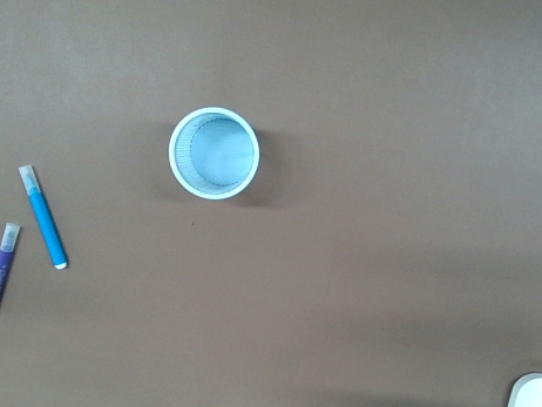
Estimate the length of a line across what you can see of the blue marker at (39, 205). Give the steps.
Real span ≈ 13.5 cm
Edge pixels: (25, 165), (62, 269)
Apparent span = √((62 - 25)² + (269 - 165)²) = 110 px
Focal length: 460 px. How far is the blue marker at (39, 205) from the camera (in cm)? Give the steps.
Depth = focal length × real span / apparent span = 460 × 13.5 / 110 = 56.5 cm
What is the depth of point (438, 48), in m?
0.51
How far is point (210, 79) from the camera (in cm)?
52.7
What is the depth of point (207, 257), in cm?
58.2
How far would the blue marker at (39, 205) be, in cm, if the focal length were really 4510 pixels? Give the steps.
Depth = focal length × real span / apparent span = 4510 × 13.5 / 110 = 553.5 cm
